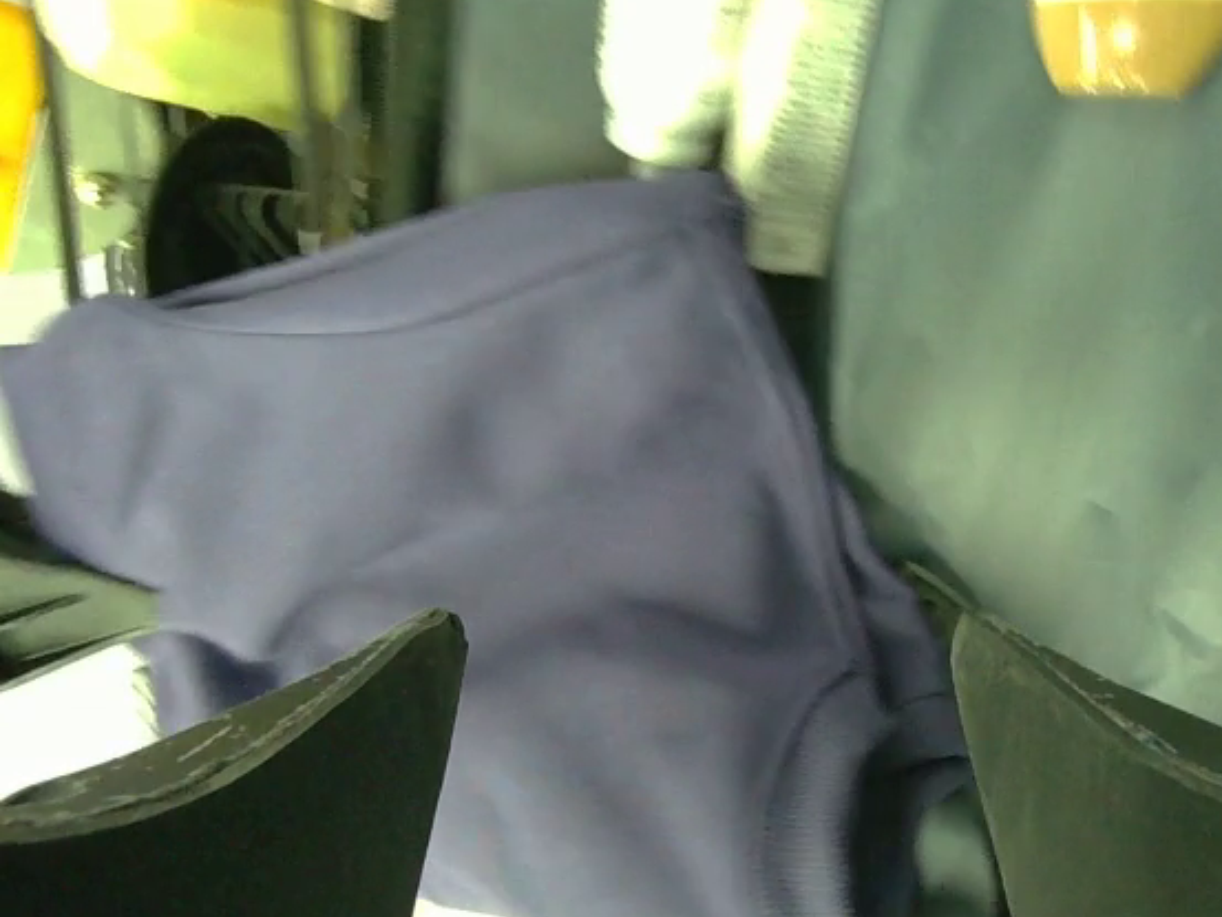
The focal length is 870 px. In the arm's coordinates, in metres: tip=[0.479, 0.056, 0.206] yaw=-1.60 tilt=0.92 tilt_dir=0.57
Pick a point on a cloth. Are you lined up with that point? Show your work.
Cloth: at (518, 412)
Where the gripper would land if it went straight down: (1023, 511)
Error right in the picture ≈ -0.150 m
Error up in the picture ≈ 0.033 m
Picture right, in the arm's axes = (cos(yaw), sin(yaw)) = (cos(-1.60), sin(-1.60)) = (-0.029, -1.000)
Picture up, in the arm's axes = (-sin(yaw), cos(yaw)) = (1.000, -0.029)
Move = error right × picture right + error up × picture up = -0.150 × (-0.029, -1.000) + 0.033 × (1.000, -0.029) = (0.037, 0.149) m
Goal = tip + move = (0.479, 0.056) + (0.037, 0.149) = (0.516, 0.205) m
Length of the move = √(0.037² + 0.149²) = 0.154 m
Lined up (within 0.02 m)? 0.154 ≥ 0.02, so no
